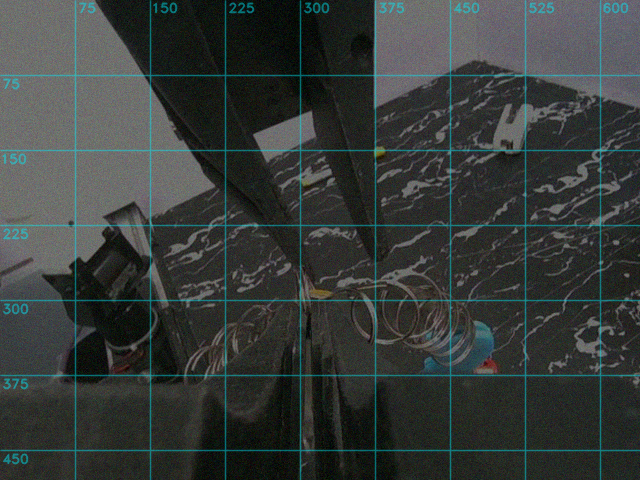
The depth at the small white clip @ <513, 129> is 643 millimetres.
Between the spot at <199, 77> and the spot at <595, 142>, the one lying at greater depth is the spot at <595, 142>.
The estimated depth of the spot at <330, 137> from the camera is 171 millimetres.
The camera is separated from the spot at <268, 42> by 160 millimetres.
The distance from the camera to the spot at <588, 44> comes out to 703 millimetres.
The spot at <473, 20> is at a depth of 888 millimetres.
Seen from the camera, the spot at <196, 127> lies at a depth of 143 millimetres.
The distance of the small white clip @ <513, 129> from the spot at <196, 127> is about 602 millimetres.
